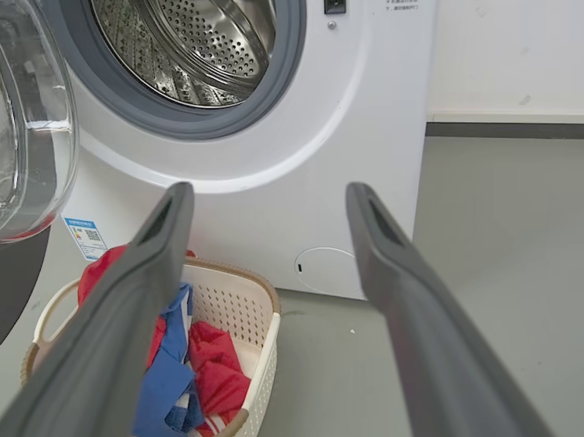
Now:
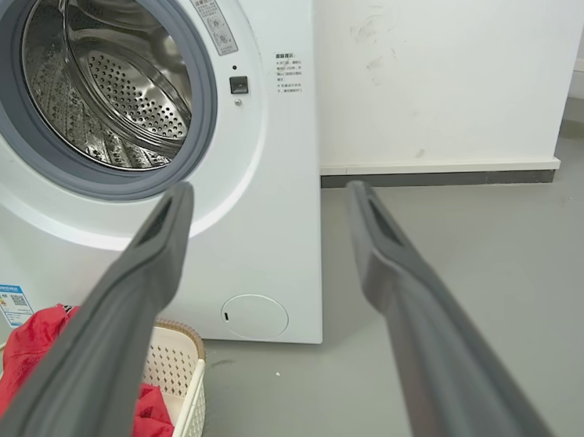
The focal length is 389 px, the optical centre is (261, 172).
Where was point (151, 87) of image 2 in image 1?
[222, 18]
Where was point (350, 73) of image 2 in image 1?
[448, 2]
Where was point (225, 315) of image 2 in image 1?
[298, 266]
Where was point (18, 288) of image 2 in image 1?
[92, 224]
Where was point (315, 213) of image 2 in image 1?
[416, 157]
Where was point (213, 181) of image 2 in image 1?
[294, 122]
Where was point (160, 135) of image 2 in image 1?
[230, 73]
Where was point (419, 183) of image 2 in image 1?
[519, 134]
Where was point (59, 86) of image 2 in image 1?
[127, 17]
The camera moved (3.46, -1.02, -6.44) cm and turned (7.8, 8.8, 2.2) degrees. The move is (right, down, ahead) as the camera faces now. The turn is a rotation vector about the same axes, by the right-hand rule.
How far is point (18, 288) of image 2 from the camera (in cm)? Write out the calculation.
In image 1: (92, 224)
Lens distortion: small
With the camera's turn undone = (92, 224) rotated by (-7.8, -8.8, -2.2) degrees = (12, 295)
Disparity in y = 295 - 288 = 7 px, too small to triangulate
Depth ≈ 69.2 cm
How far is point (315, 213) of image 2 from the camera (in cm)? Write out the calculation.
In image 1: (416, 157)
Lens distortion: small
With the camera's turn undone = (416, 157) rotated by (-7.8, -8.8, -2.2) degrees = (351, 205)
Disparity in x = 351 - 315 = 36 px
Pixels from centre = 351 - 261 = 90 px
Depth = (focal length * move right - pixels from centre * move ahead) / disparity = (389 * 3.46 - 90 * (-6.44)) / 36 = (1345.94 - (-579.6)) / 36 = 1925.54 / 36 = 53.5 cm
